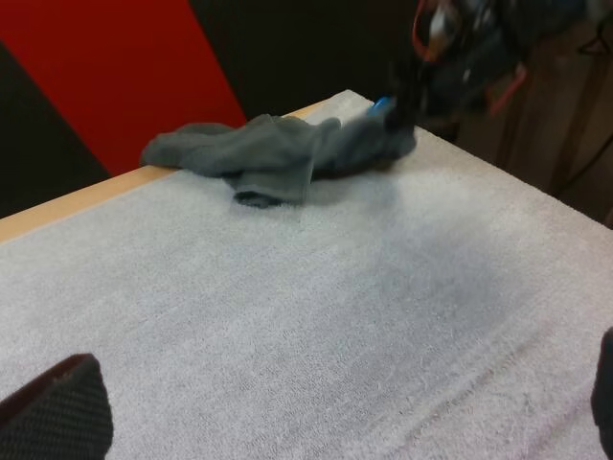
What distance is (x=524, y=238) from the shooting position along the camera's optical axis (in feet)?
2.07

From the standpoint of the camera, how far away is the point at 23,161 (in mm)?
934

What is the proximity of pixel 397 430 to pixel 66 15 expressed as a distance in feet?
2.48

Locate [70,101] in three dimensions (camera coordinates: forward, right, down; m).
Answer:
(0.928, -0.392, -0.220)

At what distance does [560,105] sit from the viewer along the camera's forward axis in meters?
1.49

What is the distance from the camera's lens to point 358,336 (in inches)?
20.17

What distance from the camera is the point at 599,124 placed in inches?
55.49

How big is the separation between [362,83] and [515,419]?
98.7 cm

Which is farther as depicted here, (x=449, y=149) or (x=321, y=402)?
(x=449, y=149)

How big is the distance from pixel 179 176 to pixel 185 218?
3.03 inches

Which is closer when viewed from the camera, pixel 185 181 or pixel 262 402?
pixel 262 402

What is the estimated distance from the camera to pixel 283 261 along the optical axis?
1.900 ft

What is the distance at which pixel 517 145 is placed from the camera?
5.459ft

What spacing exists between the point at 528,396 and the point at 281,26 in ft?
2.77

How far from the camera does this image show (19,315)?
50.5 centimetres

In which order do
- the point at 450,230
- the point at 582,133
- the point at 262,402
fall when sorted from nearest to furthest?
the point at 262,402
the point at 450,230
the point at 582,133

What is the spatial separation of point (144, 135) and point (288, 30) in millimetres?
337

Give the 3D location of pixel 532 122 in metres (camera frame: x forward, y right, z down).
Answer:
(1.587, 0.576, -0.320)

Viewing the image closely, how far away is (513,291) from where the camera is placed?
1.862ft

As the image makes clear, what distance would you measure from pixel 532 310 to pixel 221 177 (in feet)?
1.20

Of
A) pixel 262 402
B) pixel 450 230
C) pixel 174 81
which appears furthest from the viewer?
pixel 174 81

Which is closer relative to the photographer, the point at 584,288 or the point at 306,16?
the point at 584,288

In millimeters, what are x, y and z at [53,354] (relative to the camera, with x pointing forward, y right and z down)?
(478, -216, 92)
